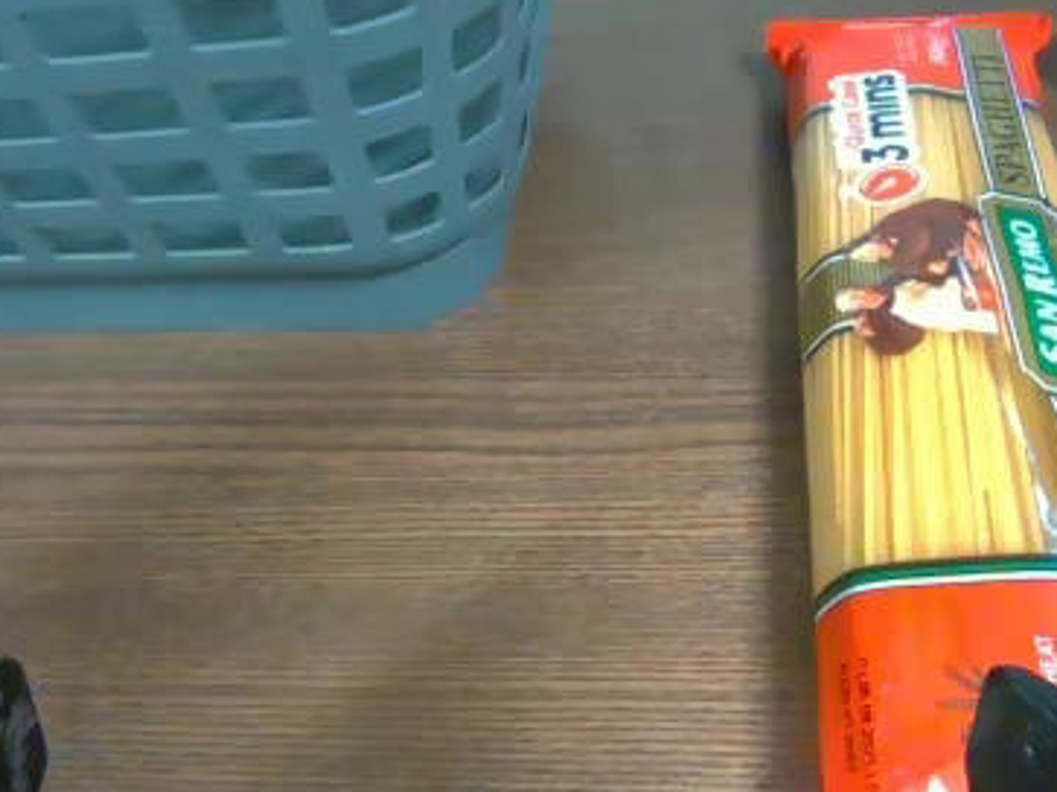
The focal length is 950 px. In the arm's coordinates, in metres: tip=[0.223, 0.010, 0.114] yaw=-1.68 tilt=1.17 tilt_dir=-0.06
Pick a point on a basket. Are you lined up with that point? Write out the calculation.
Basket: pixel (21, 85)
Spot straight below the gripper: below the image
Offset right in the image ≈ -0.123 m
Offset up in the image ≈ 0.168 m
Image right, in the arm's axes = (cos(yaw), sin(yaw)) = (cos(-1.68), sin(-1.68)) = (-0.109, -0.994)
Image up, in the arm's axes = (-sin(yaw), cos(yaw)) = (0.994, -0.109)
Move = offset right * image right + offset up * image up = -0.123 * (-0.109, -0.994) + 0.168 * (0.994, -0.109) = (0.180, 0.104) m
Target = tip + move = (0.223, 0.010) + (0.180, 0.104) = (0.403, 0.114) m
Distance to move = sqrt(0.180^2 + 0.104^2) = 0.208 m
Lined up (within 0.02 m)? 0.208 >= 0.02, so no
